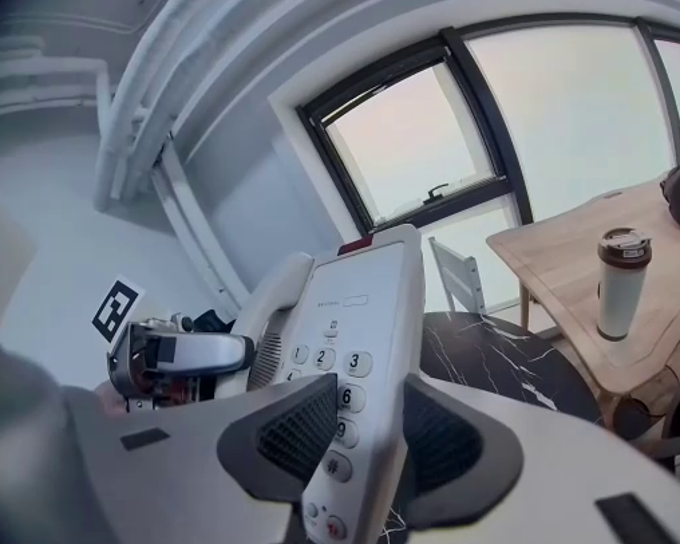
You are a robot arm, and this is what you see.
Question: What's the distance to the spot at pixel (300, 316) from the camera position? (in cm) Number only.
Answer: 15.4

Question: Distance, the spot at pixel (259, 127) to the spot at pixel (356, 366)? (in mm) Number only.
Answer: 1147

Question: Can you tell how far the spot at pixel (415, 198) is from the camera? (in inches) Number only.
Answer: 42.8

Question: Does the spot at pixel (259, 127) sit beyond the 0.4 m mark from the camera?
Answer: yes

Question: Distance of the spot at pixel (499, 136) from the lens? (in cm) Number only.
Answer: 69.2

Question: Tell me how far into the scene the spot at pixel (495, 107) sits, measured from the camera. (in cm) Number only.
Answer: 64.1

